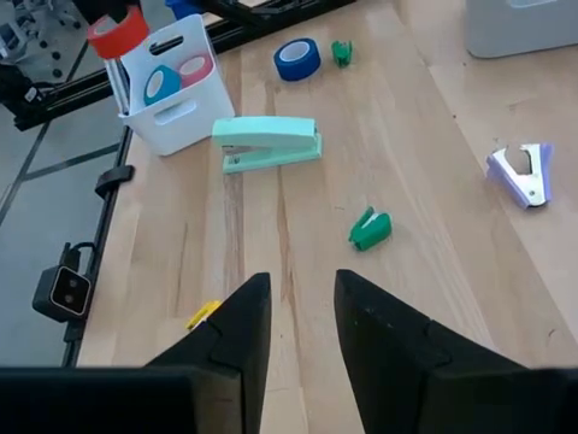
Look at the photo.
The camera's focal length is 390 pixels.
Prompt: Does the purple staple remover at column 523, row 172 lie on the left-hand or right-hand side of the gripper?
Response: Right, that's it.

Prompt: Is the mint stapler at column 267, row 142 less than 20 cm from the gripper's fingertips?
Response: no

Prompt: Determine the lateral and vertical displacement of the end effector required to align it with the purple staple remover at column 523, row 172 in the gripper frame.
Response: You'd move 20 cm to the right and 2 cm down.

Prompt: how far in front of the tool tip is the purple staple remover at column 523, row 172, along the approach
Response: 22 cm along the approach axis.

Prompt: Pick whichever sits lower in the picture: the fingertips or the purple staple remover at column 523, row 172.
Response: The fingertips are lower in the picture.

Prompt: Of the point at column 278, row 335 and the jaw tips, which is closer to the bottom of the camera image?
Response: The point at column 278, row 335 is closer to the bottom edge than the jaw tips.

